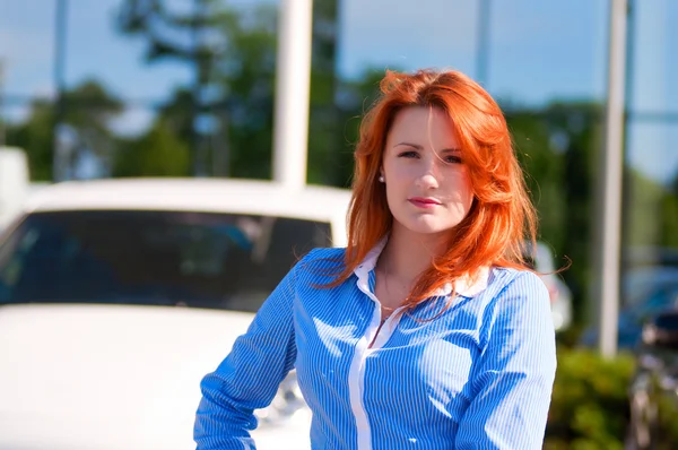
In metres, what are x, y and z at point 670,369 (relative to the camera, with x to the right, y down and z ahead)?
(1.99, 0.87, 10.23)

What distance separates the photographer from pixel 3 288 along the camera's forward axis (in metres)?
7.17

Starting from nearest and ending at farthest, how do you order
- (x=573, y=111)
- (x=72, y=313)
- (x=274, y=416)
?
1. (x=274, y=416)
2. (x=72, y=313)
3. (x=573, y=111)

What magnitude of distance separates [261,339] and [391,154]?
45cm

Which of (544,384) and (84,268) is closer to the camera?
(544,384)

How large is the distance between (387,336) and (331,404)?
0.16 m

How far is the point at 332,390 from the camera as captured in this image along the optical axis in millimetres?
2985

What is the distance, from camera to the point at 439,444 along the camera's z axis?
2873mm

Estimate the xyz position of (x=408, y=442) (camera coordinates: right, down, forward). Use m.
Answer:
(0.12, 0.37, 2.87)

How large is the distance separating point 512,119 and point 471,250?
16.1m

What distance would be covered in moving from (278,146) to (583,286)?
734cm

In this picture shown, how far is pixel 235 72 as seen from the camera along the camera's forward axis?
20569 millimetres

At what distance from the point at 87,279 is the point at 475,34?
12.9 meters

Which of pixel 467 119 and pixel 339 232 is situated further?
pixel 339 232

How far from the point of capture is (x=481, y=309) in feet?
9.64

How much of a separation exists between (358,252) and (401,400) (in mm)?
495

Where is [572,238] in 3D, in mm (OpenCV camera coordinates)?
(2612, 145, 19069)

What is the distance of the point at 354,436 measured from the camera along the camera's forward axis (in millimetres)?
2945

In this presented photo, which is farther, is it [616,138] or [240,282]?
[616,138]

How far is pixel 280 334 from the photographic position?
10.8 feet

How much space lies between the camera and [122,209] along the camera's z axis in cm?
739

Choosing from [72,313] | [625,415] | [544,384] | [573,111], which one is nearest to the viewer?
[544,384]

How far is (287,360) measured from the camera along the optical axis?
3.34 meters
